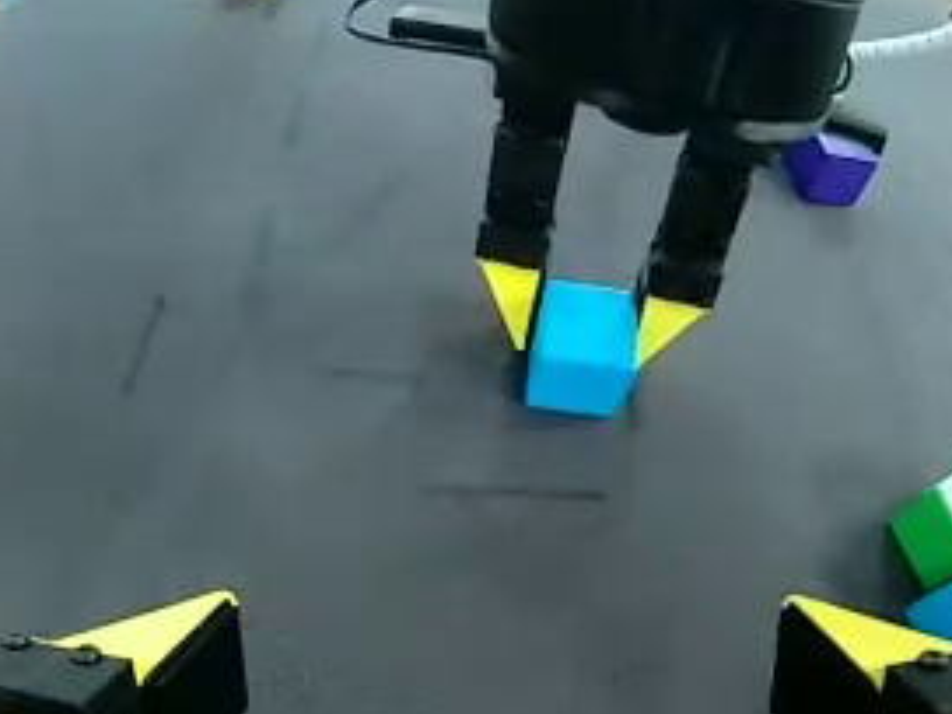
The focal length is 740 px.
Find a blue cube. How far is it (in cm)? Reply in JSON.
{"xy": [586, 323], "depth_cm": 22.8}
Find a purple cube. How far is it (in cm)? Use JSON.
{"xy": [827, 166], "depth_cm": 29.9}
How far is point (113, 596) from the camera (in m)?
0.180
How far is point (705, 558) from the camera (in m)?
0.216
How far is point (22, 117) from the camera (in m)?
0.285
